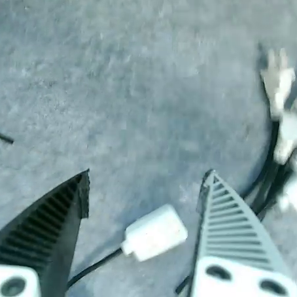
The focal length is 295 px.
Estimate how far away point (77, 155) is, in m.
0.28
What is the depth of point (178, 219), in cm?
24.5
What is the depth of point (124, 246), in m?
0.26
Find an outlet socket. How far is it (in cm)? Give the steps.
Position in the image: (154, 231)
Edges: (122, 251), (180, 219)
Apparent size = √((180 − 122)² + (251 − 219)²) = 66 px
Actual size ≈ 6.0 cm
Distance = focal length × actual size ÷ apparent size = 295 × 6.0 ÷ 66 = 26.8 cm
